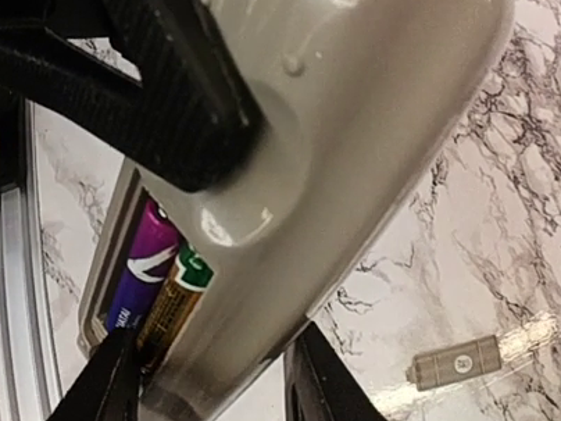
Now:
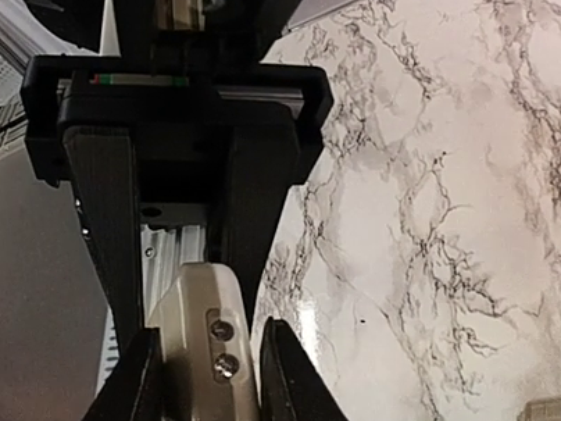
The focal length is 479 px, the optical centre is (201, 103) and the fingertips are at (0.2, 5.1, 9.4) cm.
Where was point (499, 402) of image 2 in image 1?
[383, 359]
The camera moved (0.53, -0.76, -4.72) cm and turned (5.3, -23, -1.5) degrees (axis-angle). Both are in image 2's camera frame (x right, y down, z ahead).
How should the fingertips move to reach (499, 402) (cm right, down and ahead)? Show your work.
Same point in image 1: (383, 359)
Lens distortion: too large to triangulate
Estimated depth ≈ 22.0 cm
Right of the camera ≈ 18.8 cm
Down from the camera ≈ 18.8 cm
From the fingertips = (right, down, depth) - fingertips = (18.8, 18.8, 22.0) - (0.2, 5.1, 9.4) = (18.6, 13.7, 12.6) cm
Between the fingers? no
